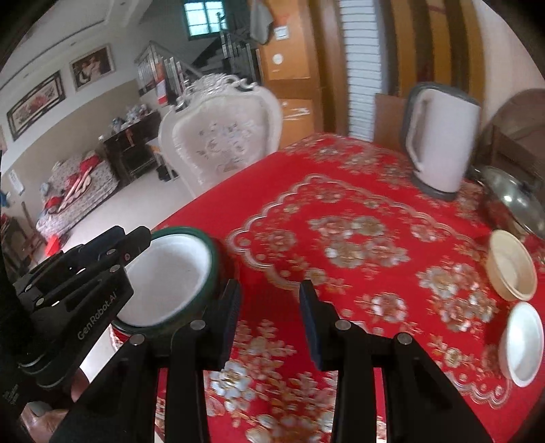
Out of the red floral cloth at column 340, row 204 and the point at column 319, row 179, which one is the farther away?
the point at column 319, row 179

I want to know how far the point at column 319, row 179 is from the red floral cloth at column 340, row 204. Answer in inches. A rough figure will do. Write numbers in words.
four inches

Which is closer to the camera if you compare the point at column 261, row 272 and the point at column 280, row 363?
the point at column 280, row 363

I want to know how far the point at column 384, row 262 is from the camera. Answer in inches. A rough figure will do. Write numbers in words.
eleven inches

